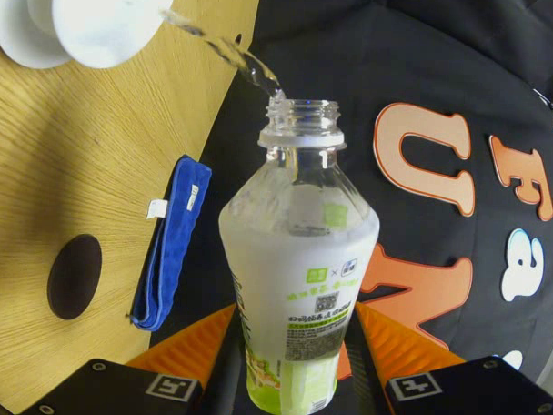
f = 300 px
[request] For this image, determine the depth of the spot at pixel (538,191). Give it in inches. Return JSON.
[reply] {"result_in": 25.8}
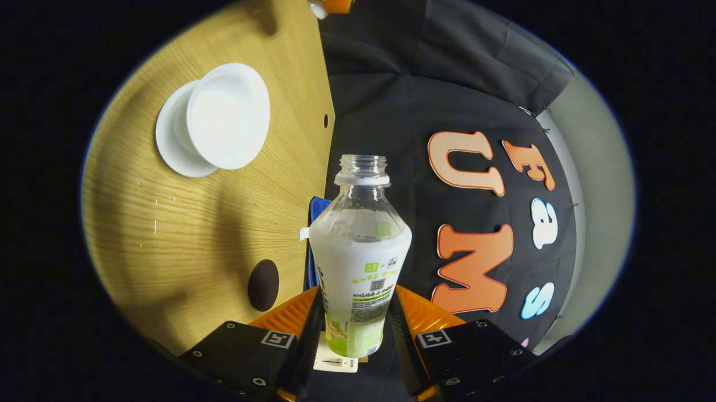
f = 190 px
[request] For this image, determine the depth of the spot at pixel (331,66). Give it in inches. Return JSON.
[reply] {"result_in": 22.7}
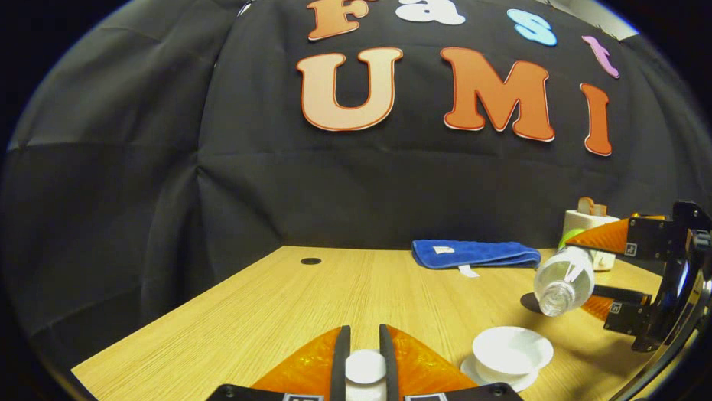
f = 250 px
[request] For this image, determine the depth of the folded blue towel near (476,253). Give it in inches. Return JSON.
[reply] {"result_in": 22.8}
